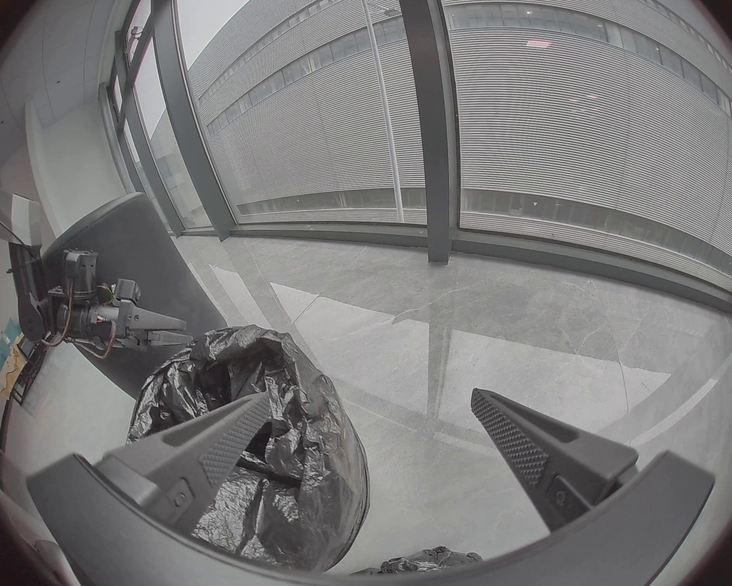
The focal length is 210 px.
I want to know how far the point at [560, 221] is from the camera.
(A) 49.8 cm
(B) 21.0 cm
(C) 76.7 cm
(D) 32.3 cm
A
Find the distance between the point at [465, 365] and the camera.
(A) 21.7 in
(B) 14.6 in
B
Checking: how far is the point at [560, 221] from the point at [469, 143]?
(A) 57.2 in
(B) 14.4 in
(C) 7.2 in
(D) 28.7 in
B
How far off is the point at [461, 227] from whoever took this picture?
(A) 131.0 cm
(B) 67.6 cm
B
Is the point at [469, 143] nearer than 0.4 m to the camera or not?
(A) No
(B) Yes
A
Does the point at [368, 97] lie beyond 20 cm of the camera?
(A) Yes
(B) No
A
